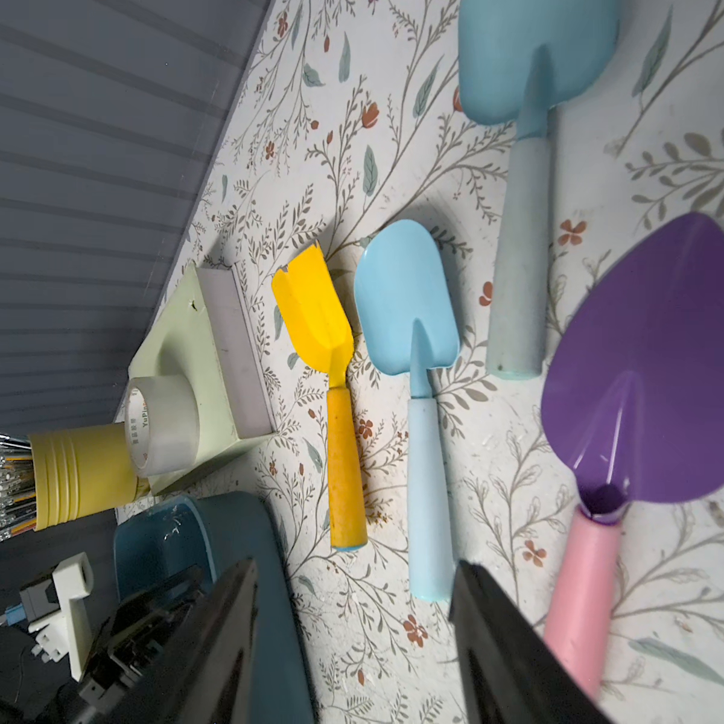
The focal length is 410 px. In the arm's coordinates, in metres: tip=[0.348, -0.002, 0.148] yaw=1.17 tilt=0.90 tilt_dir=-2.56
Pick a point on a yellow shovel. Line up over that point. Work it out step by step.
Yellow shovel: at (301, 288)
Going straight down, the gripper lands at: (574, 468)
Offset right in the picture ≈ -0.191 m
Offset up in the picture ≈ 0.097 m
Picture right, in the arm's axes = (cos(yaw), sin(yaw)) = (cos(1.17), sin(1.17)) = (0.390, 0.921)
Picture up, in the arm's axes = (-sin(yaw), cos(yaw)) = (-0.921, 0.390)
Move = offset right × picture right + offset up × picture up = -0.191 × (0.390, 0.921) + 0.097 × (-0.921, 0.390) = (-0.164, -0.138) m
Target = tip + move = (0.348, -0.002) + (-0.164, -0.138) = (0.184, -0.140) m
Distance to move = √((-0.164)² + (-0.138)²) = 0.214 m
Lined up before the move (within 0.02 m)? 0.214 ≥ 0.02, so no
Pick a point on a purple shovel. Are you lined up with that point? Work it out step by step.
Purple shovel: at (656, 383)
Going straight down, the gripper lands at: (574, 468)
Offset right in the picture ≈ 0.036 m
Offset up in the picture ≈ 0.041 m
Picture right, in the arm's axes = (cos(yaw), sin(yaw)) = (cos(1.17), sin(1.17)) = (0.390, 0.921)
Picture up, in the arm's axes = (-sin(yaw), cos(yaw)) = (-0.921, 0.390)
Move = offset right × picture right + offset up × picture up = 0.036 × (0.390, 0.921) + 0.041 × (-0.921, 0.390) = (-0.024, 0.049) m
Target = tip + move = (0.348, -0.002) + (-0.024, 0.049) = (0.324, 0.047) m
Distance to move = √((-0.024)² + 0.049²) = 0.055 m
Lined up (within 0.02 m)? 0.055 ≥ 0.02, so no
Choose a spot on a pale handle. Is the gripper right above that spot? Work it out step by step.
Pale handle: at (575, 622)
Going straight down, the gripper lands at: (574, 468)
Offset right in the picture ≈ 0.010 m
Offset up in the picture ≈ -0.053 m
Picture right, in the arm's axes = (cos(yaw), sin(yaw)) = (cos(1.17), sin(1.17)) = (0.390, 0.921)
Picture up, in the arm's axes = (-sin(yaw), cos(yaw)) = (-0.921, 0.390)
Move = offset right × picture right + offset up × picture up = 0.010 × (0.390, 0.921) + (-0.053) × (-0.921, 0.390) = (0.053, -0.011) m
Target = tip + move = (0.348, -0.002) + (0.053, -0.011) = (0.401, -0.013) m
Distance to move = √(0.053² + (-0.011)²) = 0.054 m
Lined up (within 0.02 m)? 0.054 ≥ 0.02, so no
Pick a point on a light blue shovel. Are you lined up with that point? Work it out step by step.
Light blue shovel: at (402, 292)
Going straight down, the gripper lands at: (574, 468)
Offset right in the picture ≈ -0.095 m
Offset up in the picture ≈ 0.085 m
Picture right, in the arm's axes = (cos(yaw), sin(yaw)) = (cos(1.17), sin(1.17)) = (0.390, 0.921)
Picture up, in the arm's axes = (-sin(yaw), cos(yaw)) = (-0.921, 0.390)
Move = offset right × picture right + offset up × picture up = -0.095 × (0.390, 0.921) + 0.085 × (-0.921, 0.390) = (-0.115, -0.054) m
Target = tip + move = (0.348, -0.002) + (-0.115, -0.054) = (0.233, -0.056) m
Distance to move = √((-0.115)² + (-0.054)²) = 0.127 m
Lined up (within 0.02 m)? 0.127 ≥ 0.02, so no
